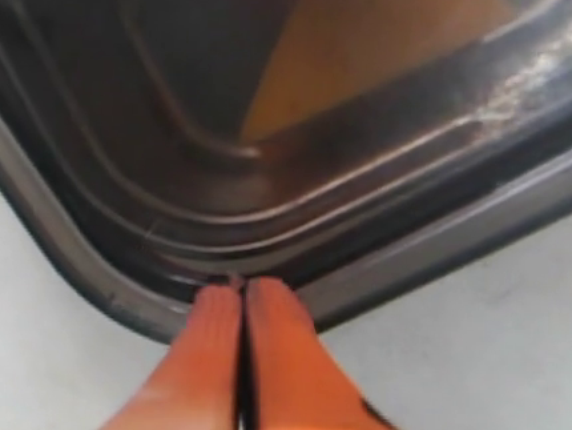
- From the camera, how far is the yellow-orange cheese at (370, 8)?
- Roughly 17.6 cm
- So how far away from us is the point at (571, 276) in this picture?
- Roughly 18.9 cm
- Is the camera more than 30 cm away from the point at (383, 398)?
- No
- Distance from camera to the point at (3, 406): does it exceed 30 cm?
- No
